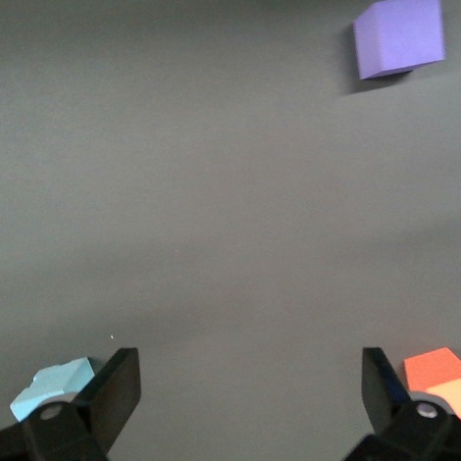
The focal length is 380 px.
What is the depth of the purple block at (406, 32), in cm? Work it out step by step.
True size ≈ 8.2 cm
Edges: (355, 43), (442, 26)
Apparent size = √((442 - 355)² + (43 - 26)²) = 89 px
Depth = focal length · true size / apparent size = 380 · 8.2 / 89 = 35.0 cm
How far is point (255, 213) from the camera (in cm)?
43.5
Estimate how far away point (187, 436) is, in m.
0.498
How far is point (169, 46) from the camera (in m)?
0.386
